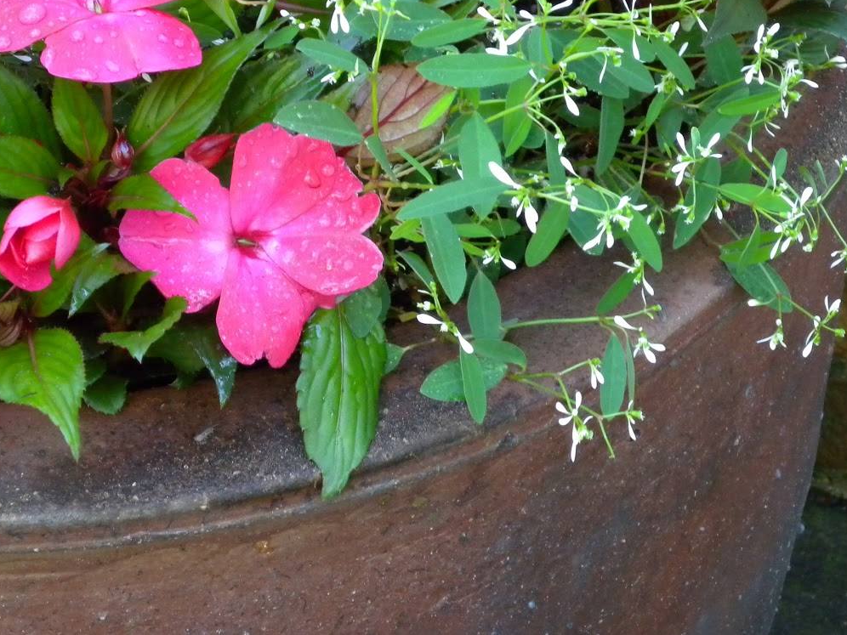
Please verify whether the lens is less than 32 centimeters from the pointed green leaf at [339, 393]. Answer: no
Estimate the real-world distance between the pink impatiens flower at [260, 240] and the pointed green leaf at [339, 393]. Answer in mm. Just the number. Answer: 47
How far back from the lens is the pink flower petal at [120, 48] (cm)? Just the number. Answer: 56.3
